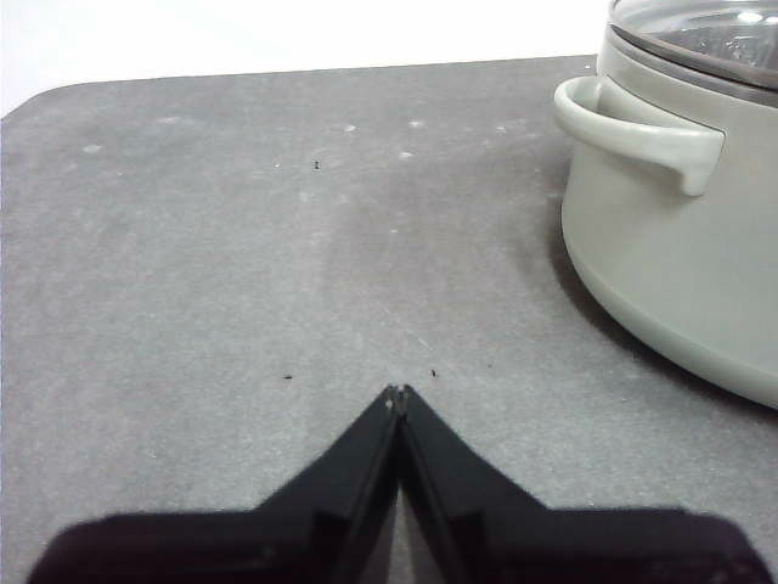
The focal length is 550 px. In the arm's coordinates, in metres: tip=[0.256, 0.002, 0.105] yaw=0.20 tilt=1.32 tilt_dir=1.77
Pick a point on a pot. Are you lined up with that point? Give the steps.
Pot: at (681, 232)
Going straight down, the gripper lands: below the image
Offset right in the image ≈ 0.110 m
Offset up in the image ≈ 0.096 m
Image right, in the arm's axes = (cos(yaw), sin(yaw)) = (cos(0.20), sin(0.20)) = (0.980, 0.199)
Image up, in the arm's axes = (-sin(yaw), cos(yaw)) = (-0.199, 0.980)
Move = offset right × image right + offset up × image up = 0.110 × (0.980, 0.199) + 0.096 × (-0.199, 0.980) = (0.089, 0.116) m
Goal = tip + move = (0.256, 0.002) + (0.089, 0.116) = (0.345, 0.118) m
Length of the move = √(0.089² + 0.116²) = 0.146 m
Lined up (within 0.02 m)? 0.146 ≥ 0.02, so no
